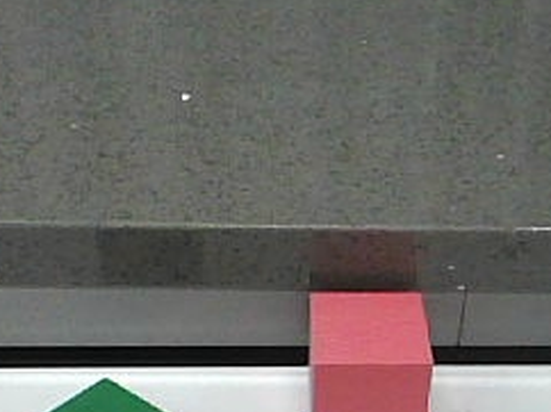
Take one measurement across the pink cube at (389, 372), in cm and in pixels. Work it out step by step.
Real span ≈ 5.8 cm
Opposite edges: (313, 372), (431, 372)
Span in pixels = 431 - 313 = 118 px
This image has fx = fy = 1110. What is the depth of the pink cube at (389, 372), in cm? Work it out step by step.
Distance from the camera = focal length × real span / span in pixels = 1110 × 5.8 / 118 = 54.6 cm
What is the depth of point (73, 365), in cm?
63.0
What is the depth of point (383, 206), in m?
0.598
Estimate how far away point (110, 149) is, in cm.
64.0
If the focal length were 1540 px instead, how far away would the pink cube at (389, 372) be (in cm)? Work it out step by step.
Distance from the camera = focal length × real span / span in pixels = 1540 × 5.8 / 118 = 75.7 cm
